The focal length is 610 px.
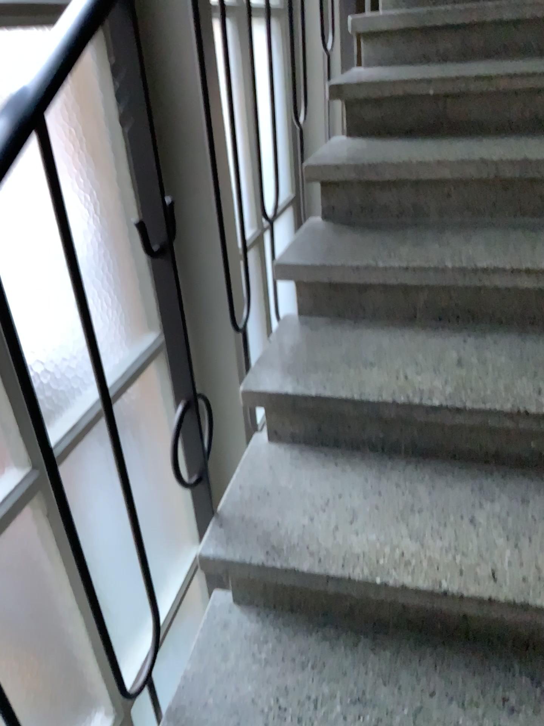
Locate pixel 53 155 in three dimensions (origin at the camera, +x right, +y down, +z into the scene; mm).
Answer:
(-536, -491, 1502)

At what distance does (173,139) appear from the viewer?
1.62 metres

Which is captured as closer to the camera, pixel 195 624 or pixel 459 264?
pixel 459 264

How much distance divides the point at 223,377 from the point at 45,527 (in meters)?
0.78

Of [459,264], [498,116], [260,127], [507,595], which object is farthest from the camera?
[260,127]

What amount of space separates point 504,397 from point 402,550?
36 cm

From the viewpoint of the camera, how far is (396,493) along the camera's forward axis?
1.20 meters

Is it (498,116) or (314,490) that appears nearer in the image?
(314,490)

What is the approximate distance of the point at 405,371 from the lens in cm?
127

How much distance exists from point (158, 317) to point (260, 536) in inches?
17.5

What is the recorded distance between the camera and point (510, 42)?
1.92m

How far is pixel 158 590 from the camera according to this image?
6.54 feet

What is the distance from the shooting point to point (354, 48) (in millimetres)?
2074

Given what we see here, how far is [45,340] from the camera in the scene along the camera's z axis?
1325 millimetres

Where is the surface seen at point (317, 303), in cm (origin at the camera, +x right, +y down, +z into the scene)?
(12, -13, 155)

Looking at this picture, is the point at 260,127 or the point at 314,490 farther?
the point at 260,127

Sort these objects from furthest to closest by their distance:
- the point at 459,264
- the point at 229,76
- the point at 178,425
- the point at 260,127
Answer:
the point at 260,127 → the point at 229,76 → the point at 459,264 → the point at 178,425

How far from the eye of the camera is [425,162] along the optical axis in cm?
158

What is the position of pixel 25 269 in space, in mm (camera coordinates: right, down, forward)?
(-499, -174, 1238)

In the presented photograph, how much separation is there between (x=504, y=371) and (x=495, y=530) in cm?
33

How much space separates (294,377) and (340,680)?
58 cm

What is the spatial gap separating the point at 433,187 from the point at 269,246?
117cm

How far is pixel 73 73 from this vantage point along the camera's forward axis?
5.03ft
